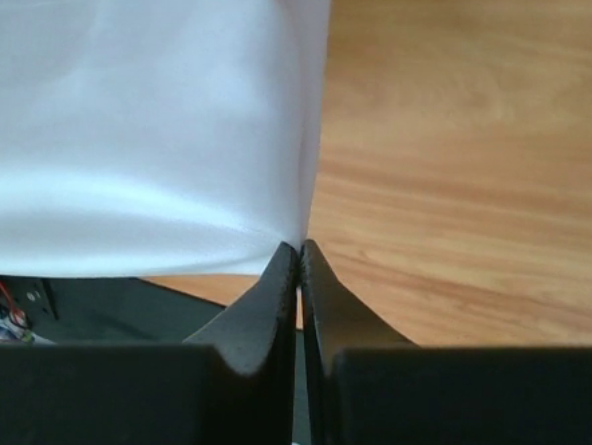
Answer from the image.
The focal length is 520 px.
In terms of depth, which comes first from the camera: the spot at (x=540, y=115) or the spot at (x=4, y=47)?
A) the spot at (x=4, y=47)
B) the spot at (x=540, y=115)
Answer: B)
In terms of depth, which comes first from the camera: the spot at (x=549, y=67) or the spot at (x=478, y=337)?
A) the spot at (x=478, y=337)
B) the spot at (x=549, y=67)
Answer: B)
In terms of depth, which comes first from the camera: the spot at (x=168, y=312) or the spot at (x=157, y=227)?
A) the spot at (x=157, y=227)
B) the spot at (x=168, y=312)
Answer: A)
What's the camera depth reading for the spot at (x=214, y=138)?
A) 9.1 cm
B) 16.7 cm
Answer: B)
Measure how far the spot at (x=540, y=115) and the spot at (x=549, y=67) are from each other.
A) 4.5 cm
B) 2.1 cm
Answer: B)
